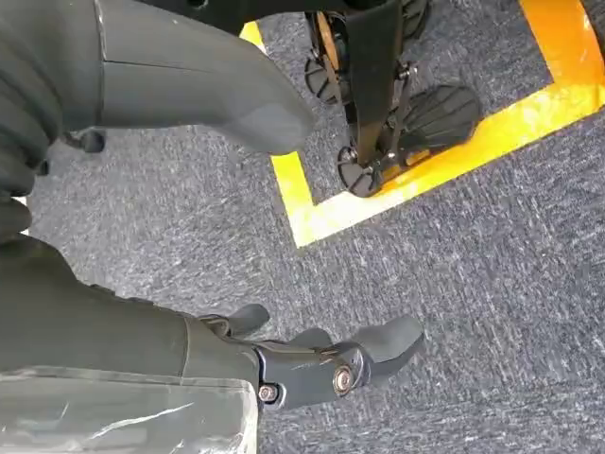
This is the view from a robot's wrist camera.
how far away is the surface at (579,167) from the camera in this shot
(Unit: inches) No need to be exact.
21 in

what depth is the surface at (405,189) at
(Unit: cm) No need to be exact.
66 cm

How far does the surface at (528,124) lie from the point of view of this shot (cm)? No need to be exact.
57 cm

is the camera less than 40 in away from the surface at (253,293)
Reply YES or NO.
YES

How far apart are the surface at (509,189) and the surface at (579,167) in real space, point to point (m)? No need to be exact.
0.09 m

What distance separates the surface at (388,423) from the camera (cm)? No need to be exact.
66 cm

